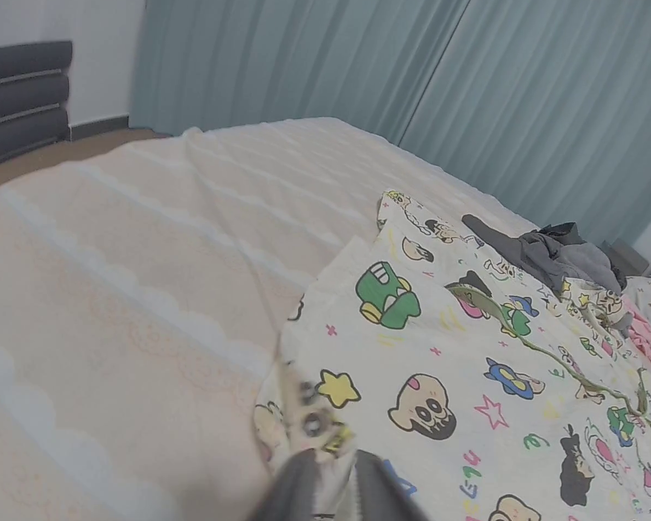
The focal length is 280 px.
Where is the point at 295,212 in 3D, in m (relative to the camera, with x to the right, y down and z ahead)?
(-0.029, -0.046, 0.276)

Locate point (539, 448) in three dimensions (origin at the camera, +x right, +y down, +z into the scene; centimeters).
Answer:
(13.4, 11.2, 12.4)

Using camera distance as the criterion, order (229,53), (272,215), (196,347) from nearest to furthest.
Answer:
(196,347) → (272,215) → (229,53)

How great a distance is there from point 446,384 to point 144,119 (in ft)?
7.139

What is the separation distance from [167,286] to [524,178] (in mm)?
1740

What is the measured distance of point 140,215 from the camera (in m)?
0.189

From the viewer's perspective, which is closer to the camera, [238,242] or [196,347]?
[196,347]

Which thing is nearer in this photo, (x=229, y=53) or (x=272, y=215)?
(x=272, y=215)

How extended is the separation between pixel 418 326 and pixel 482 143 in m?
1.510

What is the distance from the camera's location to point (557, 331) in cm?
27.2

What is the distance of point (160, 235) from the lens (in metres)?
0.177

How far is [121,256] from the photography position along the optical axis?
5.84 inches

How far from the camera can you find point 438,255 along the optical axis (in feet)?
0.968

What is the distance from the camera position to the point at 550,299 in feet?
1.127

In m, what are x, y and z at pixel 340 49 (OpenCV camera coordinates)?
(0.068, -1.057, 1.264)

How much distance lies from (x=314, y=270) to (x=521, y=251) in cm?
40.3

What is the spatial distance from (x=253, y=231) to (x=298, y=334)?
106 millimetres

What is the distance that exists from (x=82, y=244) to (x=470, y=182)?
163.6 cm

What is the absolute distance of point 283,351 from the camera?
0.435 ft

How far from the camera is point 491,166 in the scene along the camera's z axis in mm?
1364

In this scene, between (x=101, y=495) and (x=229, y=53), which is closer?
(x=101, y=495)

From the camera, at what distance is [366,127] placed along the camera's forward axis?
1.415 m

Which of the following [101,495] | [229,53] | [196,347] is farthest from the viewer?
[229,53]
